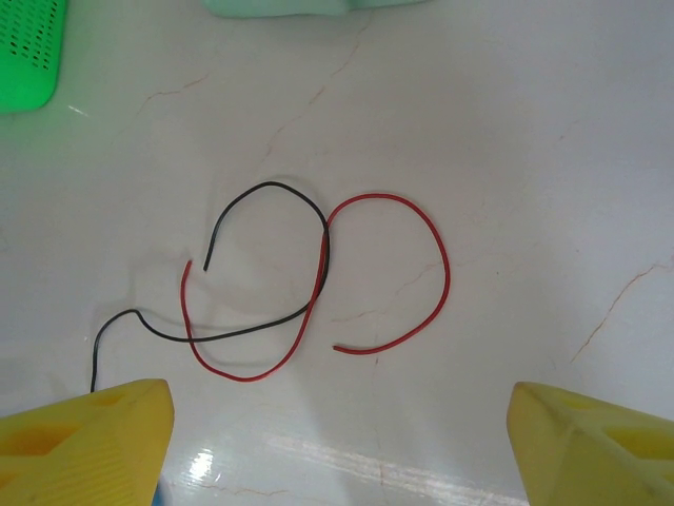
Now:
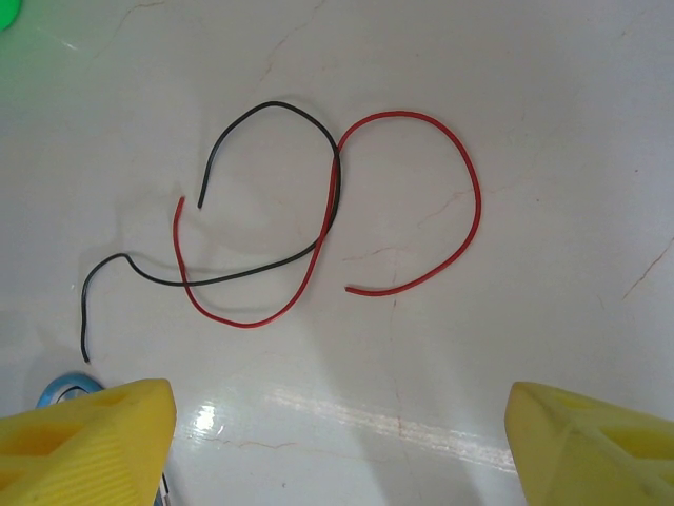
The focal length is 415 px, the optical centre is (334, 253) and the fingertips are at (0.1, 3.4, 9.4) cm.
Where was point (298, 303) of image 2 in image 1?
[292, 359]
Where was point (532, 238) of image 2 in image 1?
[493, 306]
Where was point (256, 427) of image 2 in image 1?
[251, 475]
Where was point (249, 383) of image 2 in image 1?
[245, 432]
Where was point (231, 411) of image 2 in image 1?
[228, 459]
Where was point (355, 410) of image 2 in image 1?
[341, 460]
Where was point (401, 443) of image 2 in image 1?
[383, 491]
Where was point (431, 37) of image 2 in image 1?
[406, 133]
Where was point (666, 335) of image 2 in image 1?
[608, 394]
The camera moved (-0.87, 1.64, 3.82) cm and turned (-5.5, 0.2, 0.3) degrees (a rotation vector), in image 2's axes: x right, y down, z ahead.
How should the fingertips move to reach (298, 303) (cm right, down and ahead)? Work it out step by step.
Match in image 1: (292, 359)
Lens distortion: small
Without the rotation = (292, 359) rotated by (5.5, -0.2, -0.3) degrees = (292, 318)
Parallax in y = 318 - 303 = 15 px
Pixels from centre = 318 - 253 = 65 px
Depth = (focal length * move down - pixels from centre * move ahead) / parallax = (415 * 1.64 - 65 * 3.82) / 15 = (680.6 - 248.3) / 15 = 432.3 / 15 = 28.8 cm
Right of the camera = (x - centre x) * depth / focal length = (298 - 334) * 28.8 / 415 = -2.5 cm
Down from the camera = (y - centre y) * depth / focal length = (303 - 253) * 28.8 / 415 = 3.5 cm
From the fingertips = (right, down, depth) - fingertips = (-2.5, 3.5, 28.8) - (0.1, 3.4, 9.4) = (-2.6, 0.1, 19.4) cm
Would the fingertips close on that exact spot? no
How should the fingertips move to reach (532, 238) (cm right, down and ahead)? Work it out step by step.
Match in image 1: (493, 306)
Lens distortion: small
Without the rotation = (493, 306) rotated by (5.5, -0.2, -0.3) degrees = (490, 265)
Parallax in x = 490 - 532 = -42 px
Pixels from centre = 490 - 334 = 156 px
Depth = (focal length * move right - pixels from centre * move ahead) / parallax = (415 * (-0.87) - 156 * 3.82) / (-42) = (-361.05 - 595.92) / (-42) = -956.97 / (-42) = 22.8 cm
Right of the camera = (x - centre x) * depth / focal length = (532 - 334) * 22.8 / 415 = 10.9 cm
Down from the camera = (y - centre y) * depth / focal length = (238 - 253) * 22.8 / 415 = -0.8 cm
From the fingertips = (right, down, depth) - fingertips = (10.9, -0.8, 22.8) - (0.1, 3.4, 9.4) = (10.8, -4.2, 13.4) cm
Would the fingertips close on that exact spot? no
